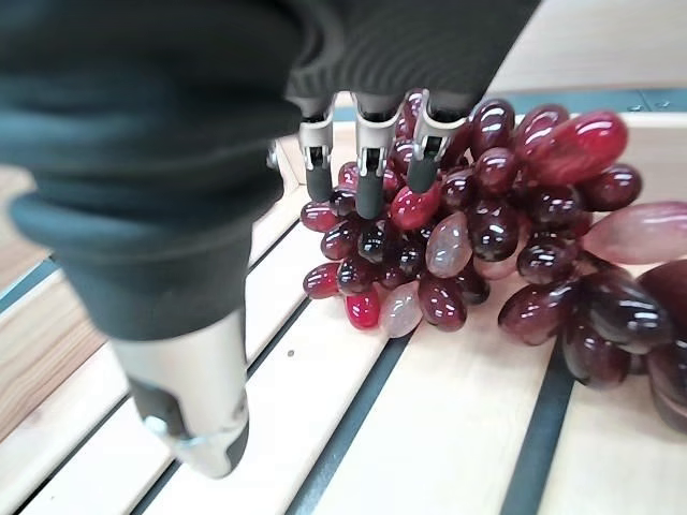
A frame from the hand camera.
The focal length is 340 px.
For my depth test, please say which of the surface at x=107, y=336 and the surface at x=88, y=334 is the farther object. surface at x=88, y=334
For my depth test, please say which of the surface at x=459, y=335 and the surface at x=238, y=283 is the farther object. surface at x=459, y=335
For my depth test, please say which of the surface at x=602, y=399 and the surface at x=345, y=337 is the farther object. surface at x=345, y=337
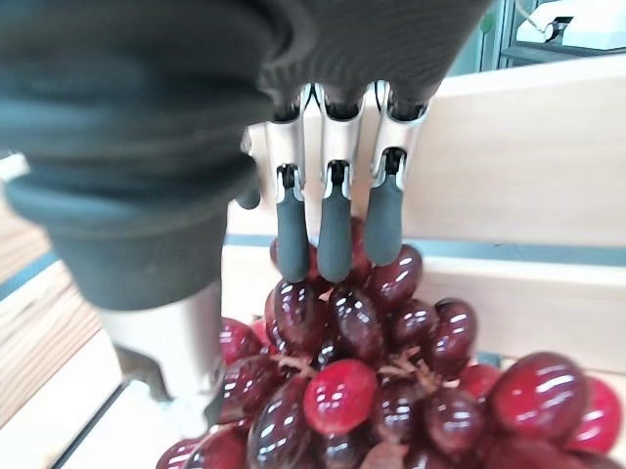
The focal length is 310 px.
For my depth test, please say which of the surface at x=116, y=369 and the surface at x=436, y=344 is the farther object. surface at x=116, y=369
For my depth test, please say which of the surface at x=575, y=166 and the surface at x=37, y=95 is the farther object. surface at x=575, y=166
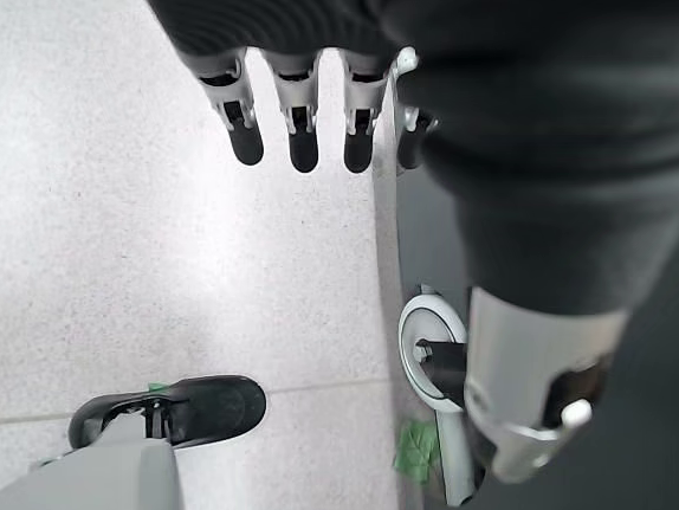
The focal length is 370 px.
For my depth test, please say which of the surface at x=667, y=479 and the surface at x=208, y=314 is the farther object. surface at x=208, y=314
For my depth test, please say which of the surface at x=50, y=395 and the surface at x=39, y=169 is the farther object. surface at x=39, y=169
